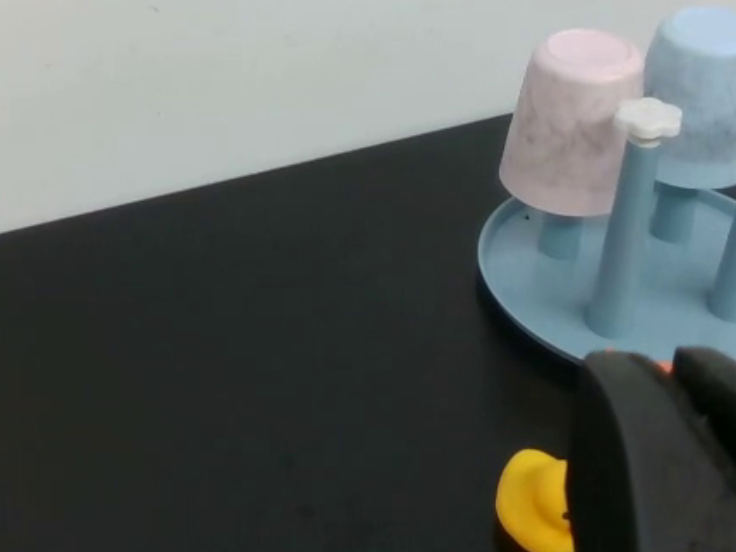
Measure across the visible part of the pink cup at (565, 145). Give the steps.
Physical size ~ 10.6 cm
Edges: (547, 213), (598, 31)
Size in the image = sqrt((598 - 547)**2 + (213 - 31)**2) = 189 px
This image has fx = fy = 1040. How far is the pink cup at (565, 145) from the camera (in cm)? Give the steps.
Depth = focal length * physical size / size in the image = 1040 * 10.6 / 189 = 58.3 cm
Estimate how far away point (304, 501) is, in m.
0.492
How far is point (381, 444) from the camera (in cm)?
52.1
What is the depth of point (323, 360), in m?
0.573
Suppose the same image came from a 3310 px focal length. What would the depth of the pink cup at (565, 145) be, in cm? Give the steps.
Depth = focal length * physical size / size in the image = 3310 * 10.6 / 189 = 185.6 cm
